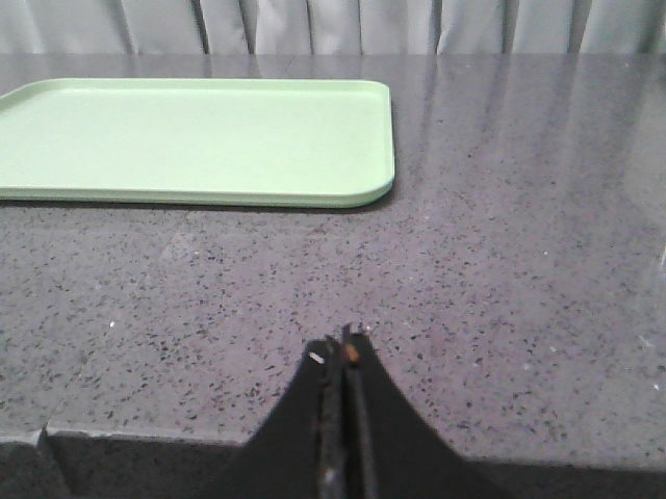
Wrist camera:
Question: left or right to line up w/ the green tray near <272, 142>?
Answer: Left

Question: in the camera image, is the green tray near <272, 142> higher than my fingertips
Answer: Yes

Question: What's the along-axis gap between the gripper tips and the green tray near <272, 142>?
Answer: 318 millimeters

